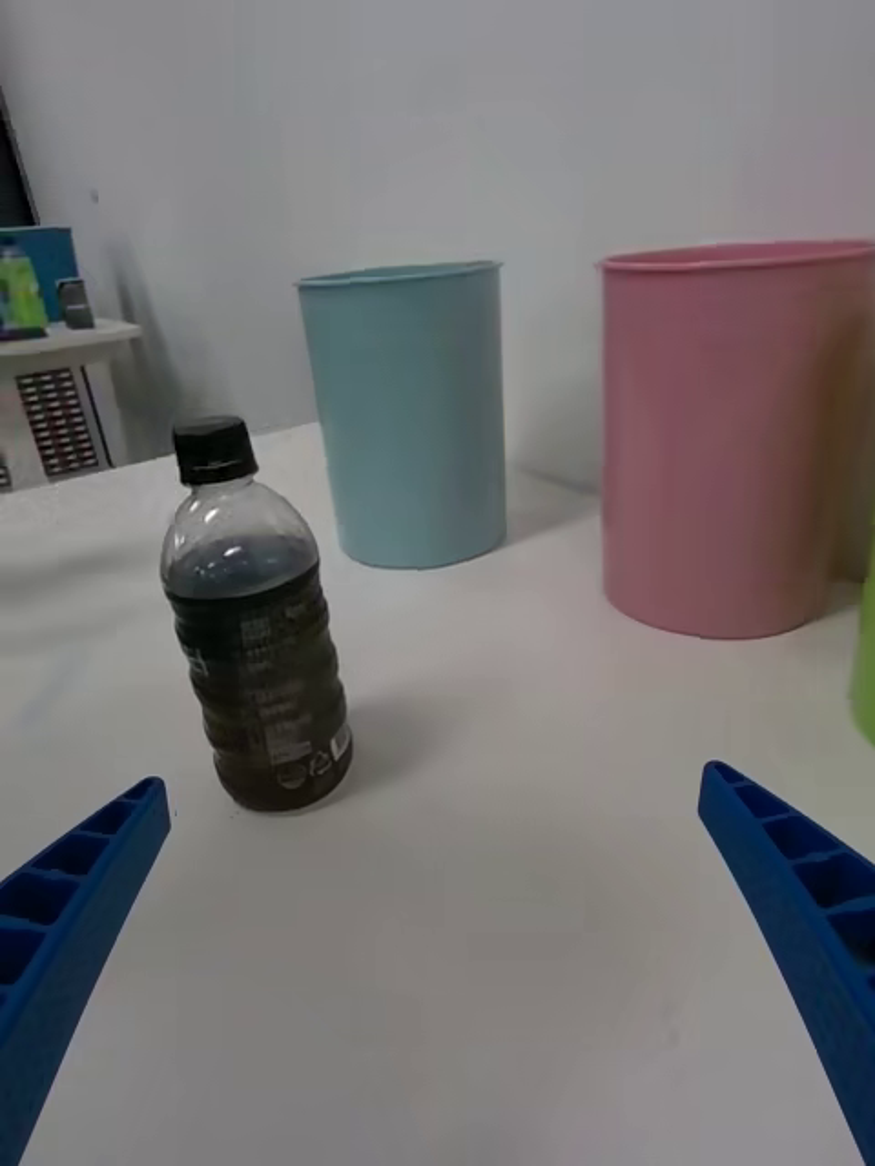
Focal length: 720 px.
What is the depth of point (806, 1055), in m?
0.228
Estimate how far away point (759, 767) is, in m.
0.348
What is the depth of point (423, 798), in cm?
34.9
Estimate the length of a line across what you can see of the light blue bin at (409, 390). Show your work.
True span ≈ 14.2 cm
Opposite edges: (322, 423), (502, 411)
Apparent span = √((502 − 322)² + (423 − 411)²) = 180 px
